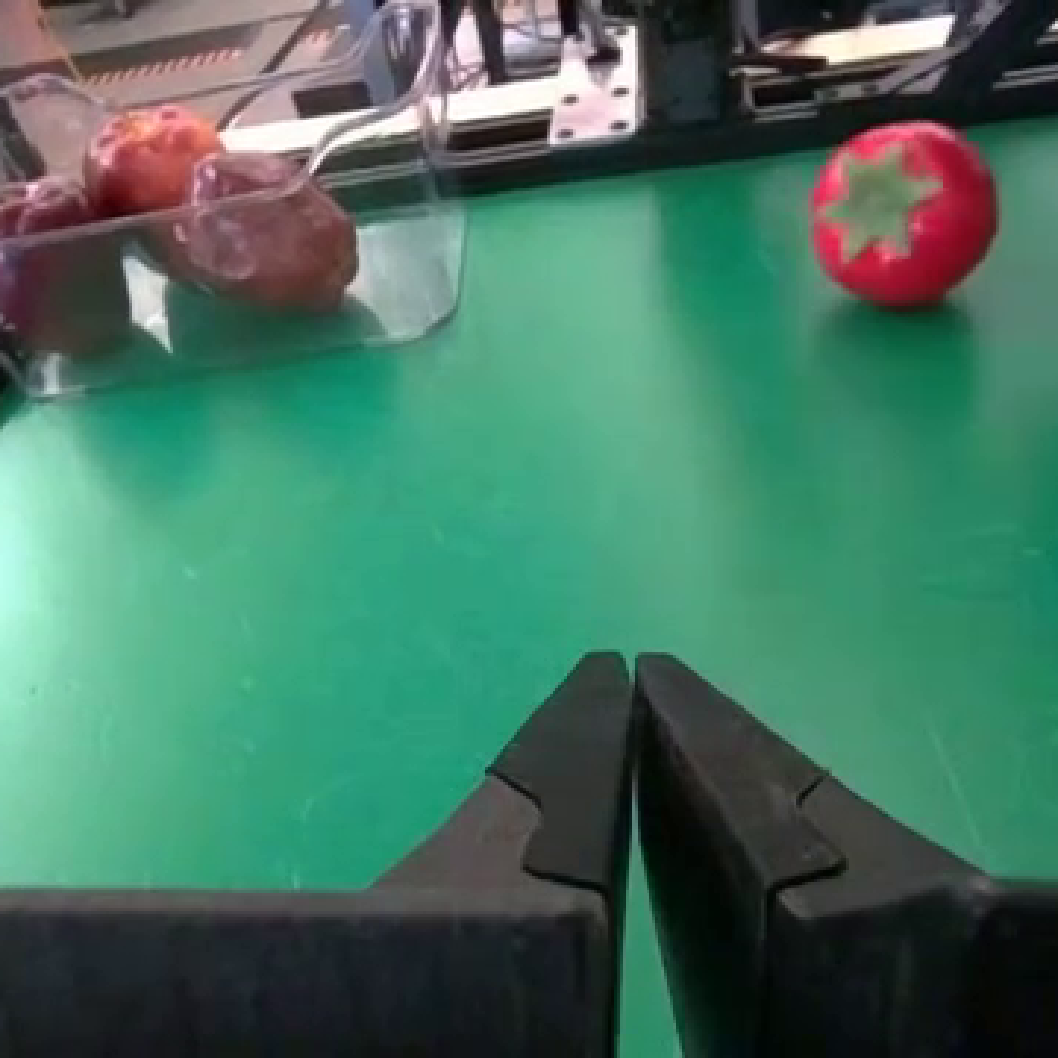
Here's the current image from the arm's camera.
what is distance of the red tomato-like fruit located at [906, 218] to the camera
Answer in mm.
363 mm
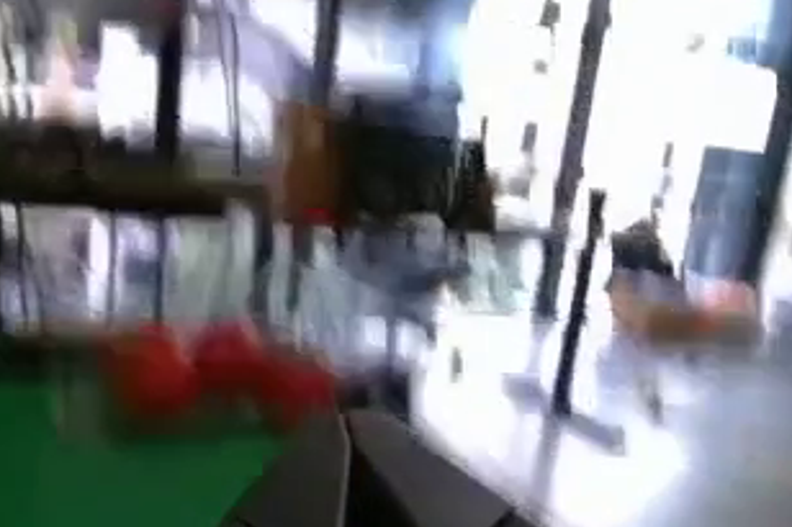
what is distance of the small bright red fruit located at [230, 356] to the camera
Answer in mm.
650 mm
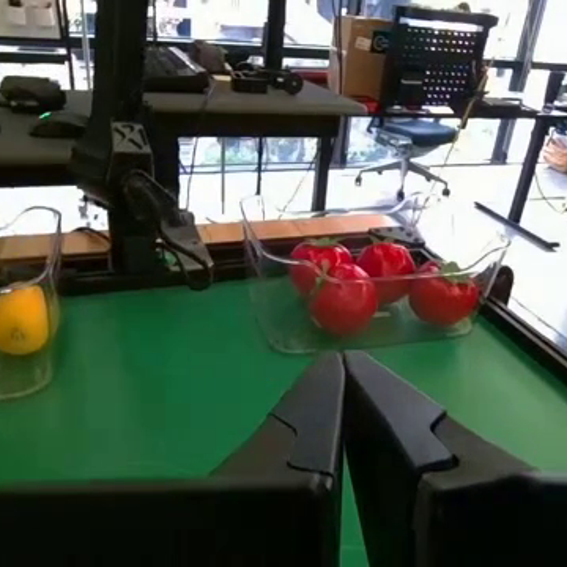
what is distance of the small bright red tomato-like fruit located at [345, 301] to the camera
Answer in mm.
489 mm
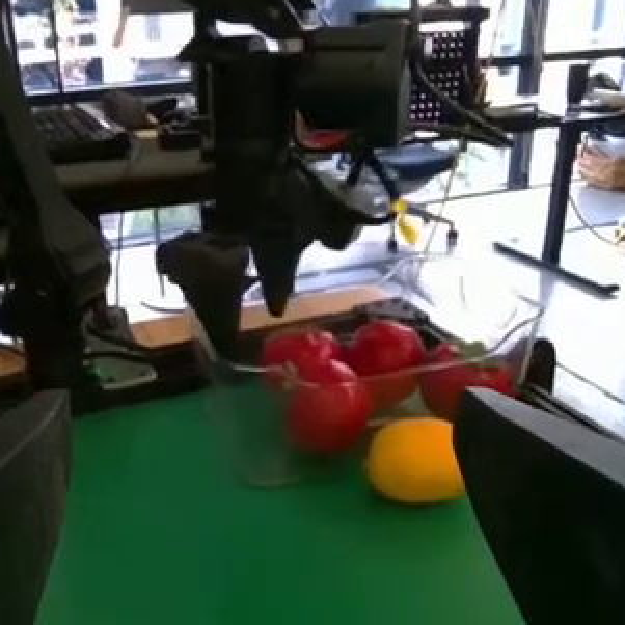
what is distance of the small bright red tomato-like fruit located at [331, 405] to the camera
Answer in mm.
489 mm
